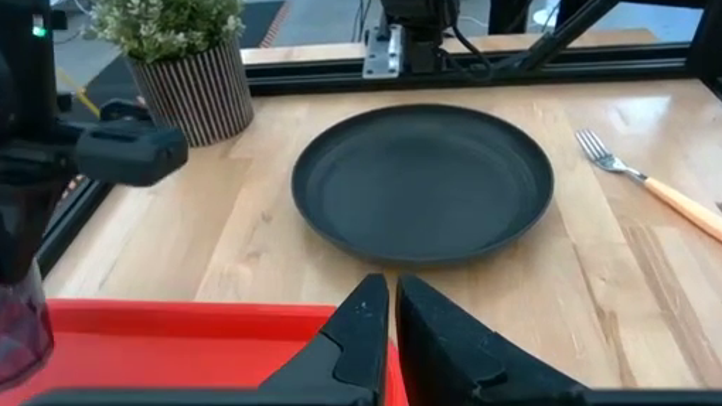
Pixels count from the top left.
What's the distance from my viewpoint to the spot at column 118, row 181?
(A) 353mm
(B) 585mm
(C) 969mm
(D) 214mm
D
Estimate the real-world distance between the spot at column 660, row 269 and the spot at column 364, row 364.
(A) 215mm
(B) 399mm
B
What's the distance from my viewpoint to the spot at column 507, row 163?
(A) 326mm
(B) 485mm
B
